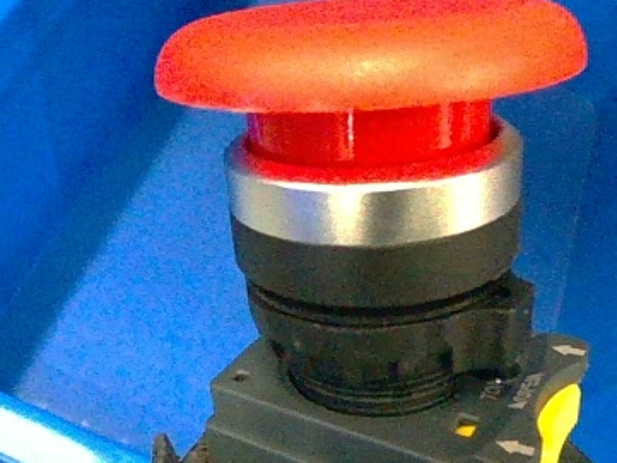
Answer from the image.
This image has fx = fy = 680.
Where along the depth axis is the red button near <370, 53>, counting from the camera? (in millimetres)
61 millimetres

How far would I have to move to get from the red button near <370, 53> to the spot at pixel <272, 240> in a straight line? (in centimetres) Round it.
2 centimetres

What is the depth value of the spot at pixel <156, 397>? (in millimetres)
359 millimetres

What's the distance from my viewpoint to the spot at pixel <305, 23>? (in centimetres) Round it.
7 centimetres

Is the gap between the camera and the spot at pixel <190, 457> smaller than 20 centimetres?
Yes

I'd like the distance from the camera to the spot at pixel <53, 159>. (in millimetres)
347 millimetres

